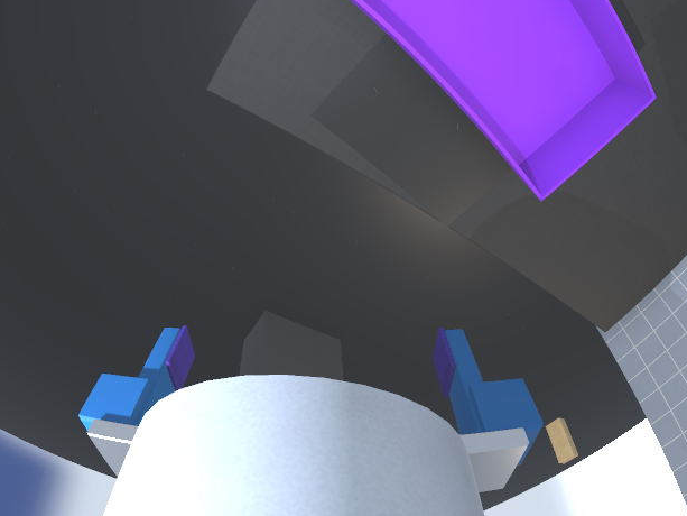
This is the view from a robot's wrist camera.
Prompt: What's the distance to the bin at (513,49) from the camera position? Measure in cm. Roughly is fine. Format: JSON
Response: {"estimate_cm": 36}

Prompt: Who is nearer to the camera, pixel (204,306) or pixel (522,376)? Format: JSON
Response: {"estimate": "pixel (204,306)"}

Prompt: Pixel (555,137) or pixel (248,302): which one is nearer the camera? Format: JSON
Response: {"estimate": "pixel (555,137)"}

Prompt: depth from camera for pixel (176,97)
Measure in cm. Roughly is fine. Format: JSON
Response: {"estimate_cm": 113}

